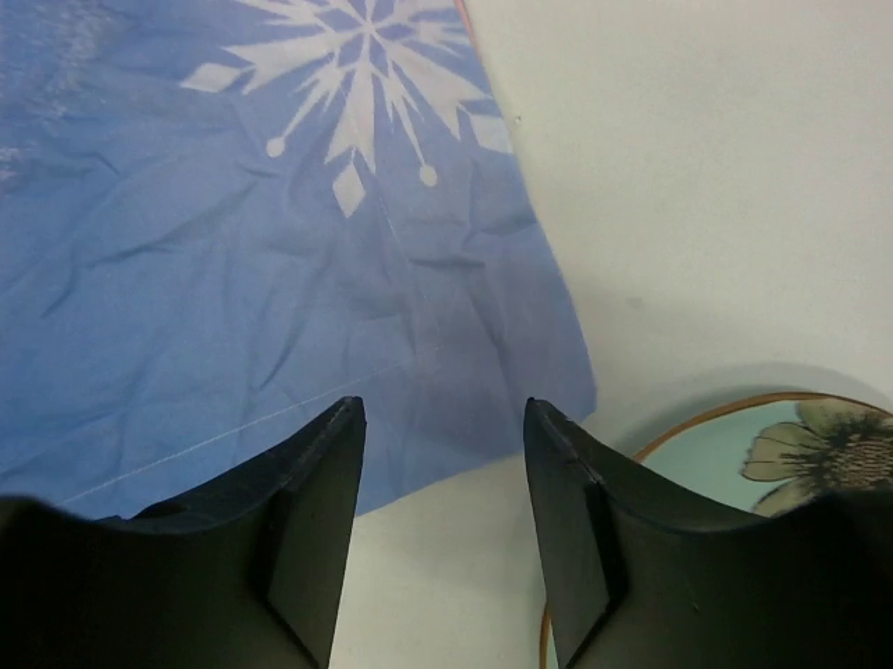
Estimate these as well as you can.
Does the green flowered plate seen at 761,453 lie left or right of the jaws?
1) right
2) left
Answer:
1
